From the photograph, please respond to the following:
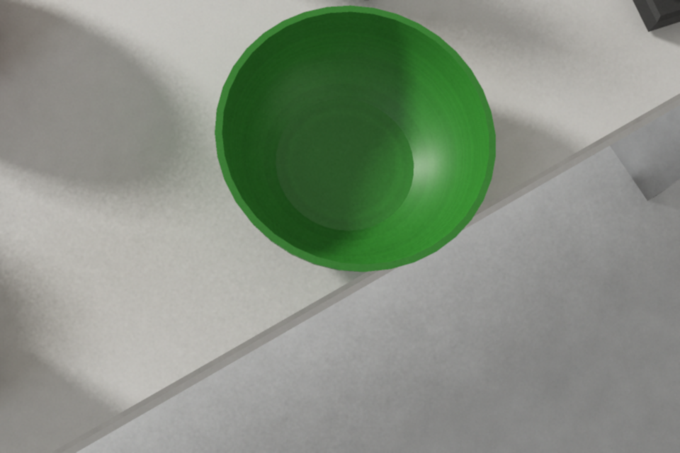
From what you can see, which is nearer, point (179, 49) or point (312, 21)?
point (312, 21)

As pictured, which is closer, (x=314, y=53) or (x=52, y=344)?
(x=52, y=344)

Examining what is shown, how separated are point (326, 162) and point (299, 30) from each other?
0.06 m

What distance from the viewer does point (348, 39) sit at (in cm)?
44.2

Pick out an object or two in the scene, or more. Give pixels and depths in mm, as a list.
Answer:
- bowl [355,139]: 453 mm

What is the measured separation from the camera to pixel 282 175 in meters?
0.44

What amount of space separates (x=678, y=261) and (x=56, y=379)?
93.2 centimetres

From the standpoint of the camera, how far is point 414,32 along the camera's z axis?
0.43 m

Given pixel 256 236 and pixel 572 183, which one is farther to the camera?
pixel 572 183

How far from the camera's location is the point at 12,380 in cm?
40.8

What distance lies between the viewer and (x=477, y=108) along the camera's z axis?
0.43m

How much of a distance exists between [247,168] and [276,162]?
20 millimetres

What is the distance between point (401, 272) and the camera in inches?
44.68

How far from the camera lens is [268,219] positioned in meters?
0.42

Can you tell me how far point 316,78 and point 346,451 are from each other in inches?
27.29

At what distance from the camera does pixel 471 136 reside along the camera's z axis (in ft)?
1.42

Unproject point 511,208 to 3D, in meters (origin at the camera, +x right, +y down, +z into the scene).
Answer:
(0.202, -0.021, 1.175)

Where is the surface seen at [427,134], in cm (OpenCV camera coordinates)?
(4.0, -4.2, 45.1)
